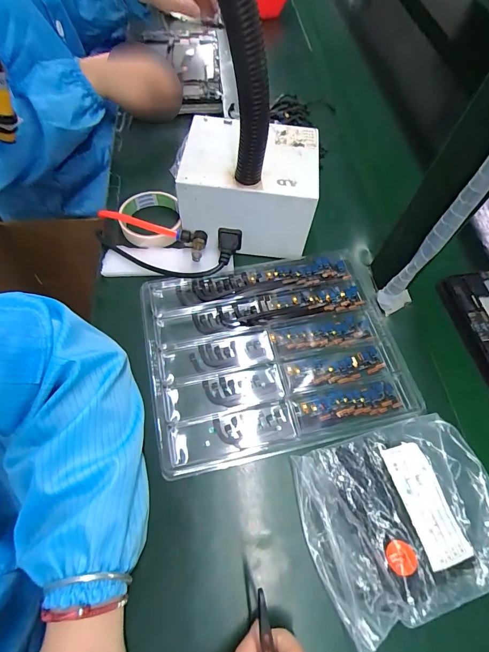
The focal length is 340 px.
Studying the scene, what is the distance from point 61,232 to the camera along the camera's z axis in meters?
0.733

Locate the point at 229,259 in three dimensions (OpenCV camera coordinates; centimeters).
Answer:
(-1.8, -8.0, 40.6)

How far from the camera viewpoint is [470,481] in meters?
0.308

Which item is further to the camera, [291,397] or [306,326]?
[306,326]

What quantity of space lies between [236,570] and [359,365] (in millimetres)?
233

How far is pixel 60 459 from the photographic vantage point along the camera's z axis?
0.837 feet

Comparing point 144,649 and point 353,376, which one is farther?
point 353,376

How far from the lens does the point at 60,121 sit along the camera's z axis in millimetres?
455

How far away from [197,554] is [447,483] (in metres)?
0.236

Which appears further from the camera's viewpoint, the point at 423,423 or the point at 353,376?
the point at 353,376

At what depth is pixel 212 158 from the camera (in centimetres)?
38.1

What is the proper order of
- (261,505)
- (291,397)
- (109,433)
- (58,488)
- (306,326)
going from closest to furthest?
(58,488) → (109,433) → (261,505) → (291,397) → (306,326)

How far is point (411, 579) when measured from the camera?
0.931 ft

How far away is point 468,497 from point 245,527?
0.203 m

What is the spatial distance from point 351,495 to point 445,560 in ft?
0.279

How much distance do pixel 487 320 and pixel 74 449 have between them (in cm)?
45.2

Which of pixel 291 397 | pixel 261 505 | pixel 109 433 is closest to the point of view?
pixel 109 433

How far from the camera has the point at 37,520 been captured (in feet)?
0.850

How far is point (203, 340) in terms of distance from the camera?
378 mm

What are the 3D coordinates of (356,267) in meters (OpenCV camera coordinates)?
(0.145, -0.076, 0.437)

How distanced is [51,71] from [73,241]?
0.352m

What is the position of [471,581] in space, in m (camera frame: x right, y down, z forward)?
(0.190, 0.214, 0.282)

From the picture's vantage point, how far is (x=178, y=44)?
665 mm
